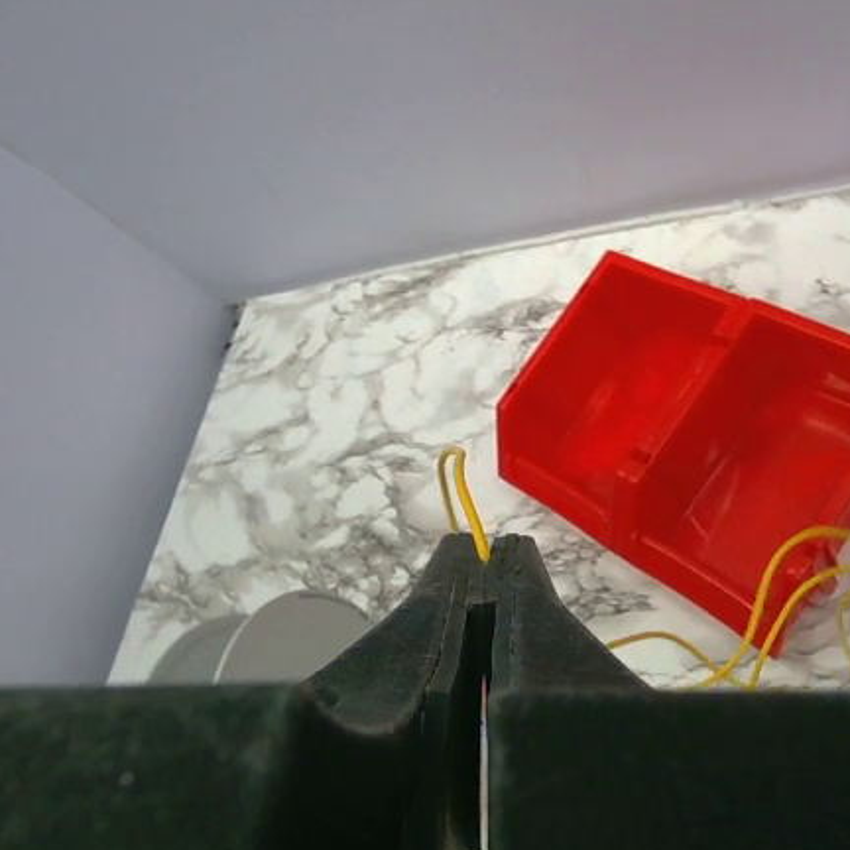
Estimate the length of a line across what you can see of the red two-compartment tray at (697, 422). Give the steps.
Real size: about 18.2 cm
Edges: (625, 558), (784, 312)
Apparent size = sqrt((784 - 625)^2 + (558 - 312)^2) = 293 px
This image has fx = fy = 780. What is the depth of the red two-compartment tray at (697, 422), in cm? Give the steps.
Distance = focal length * real size / apparent size = 780 * 18.2 / 293 = 48.5 cm
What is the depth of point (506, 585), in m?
0.113
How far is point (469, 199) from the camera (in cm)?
69.8
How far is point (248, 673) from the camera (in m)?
0.427
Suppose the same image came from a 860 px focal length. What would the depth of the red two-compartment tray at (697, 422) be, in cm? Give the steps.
Distance = focal length * real size / apparent size = 860 * 18.2 / 293 = 53.4 cm
